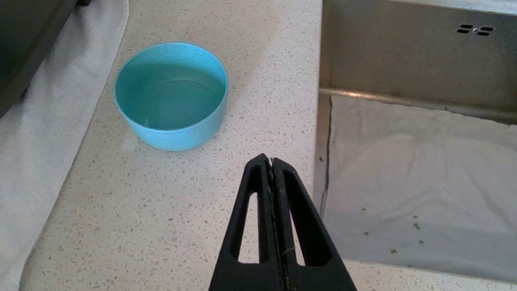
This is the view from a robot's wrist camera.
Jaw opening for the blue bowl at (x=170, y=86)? about 110 millimetres
